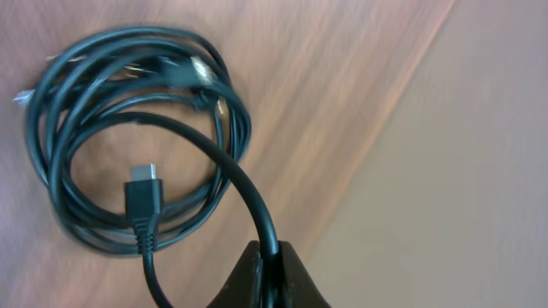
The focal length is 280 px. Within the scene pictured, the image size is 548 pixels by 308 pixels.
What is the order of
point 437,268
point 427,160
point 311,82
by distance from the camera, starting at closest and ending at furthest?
point 311,82, point 437,268, point 427,160

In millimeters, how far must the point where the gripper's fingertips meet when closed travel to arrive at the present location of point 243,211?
227

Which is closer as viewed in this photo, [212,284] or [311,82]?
[311,82]

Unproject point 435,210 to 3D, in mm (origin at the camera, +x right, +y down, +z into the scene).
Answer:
(230, 81, 387)

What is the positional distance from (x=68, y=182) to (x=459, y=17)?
21.52 inches

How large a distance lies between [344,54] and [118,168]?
0.259 m

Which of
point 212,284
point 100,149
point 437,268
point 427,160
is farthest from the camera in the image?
point 427,160

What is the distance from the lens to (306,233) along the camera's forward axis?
0.444m

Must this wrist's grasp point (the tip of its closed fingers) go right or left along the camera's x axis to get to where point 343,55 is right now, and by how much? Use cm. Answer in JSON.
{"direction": "right", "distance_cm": 8.3}

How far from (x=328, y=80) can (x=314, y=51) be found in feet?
0.149

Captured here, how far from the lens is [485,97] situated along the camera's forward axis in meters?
0.384

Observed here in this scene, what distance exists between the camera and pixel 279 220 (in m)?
0.375

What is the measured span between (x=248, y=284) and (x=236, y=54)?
0.197 metres

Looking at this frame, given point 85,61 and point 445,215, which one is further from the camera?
point 445,215

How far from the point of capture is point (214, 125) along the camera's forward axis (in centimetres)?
23.6

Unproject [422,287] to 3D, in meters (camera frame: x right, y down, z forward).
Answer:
(0.206, 0.182, 0.374)

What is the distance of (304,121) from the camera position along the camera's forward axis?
1.050ft

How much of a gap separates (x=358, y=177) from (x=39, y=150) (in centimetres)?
41.5

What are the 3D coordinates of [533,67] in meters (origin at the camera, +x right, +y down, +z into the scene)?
(0.345, -0.113, 0.362)

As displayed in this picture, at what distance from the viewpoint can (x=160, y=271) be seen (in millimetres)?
271

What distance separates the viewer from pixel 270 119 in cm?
28.2

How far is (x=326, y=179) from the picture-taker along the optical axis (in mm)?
412

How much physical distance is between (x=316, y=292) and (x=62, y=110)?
0.567 ft

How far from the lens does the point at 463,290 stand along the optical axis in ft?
1.140

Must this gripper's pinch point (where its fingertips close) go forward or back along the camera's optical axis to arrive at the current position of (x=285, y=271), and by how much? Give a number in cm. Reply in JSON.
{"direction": "back", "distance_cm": 2.4}

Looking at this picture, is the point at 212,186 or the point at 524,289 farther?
the point at 524,289

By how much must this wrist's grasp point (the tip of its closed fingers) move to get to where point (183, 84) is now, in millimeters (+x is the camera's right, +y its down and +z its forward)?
(-62, -84, 103)
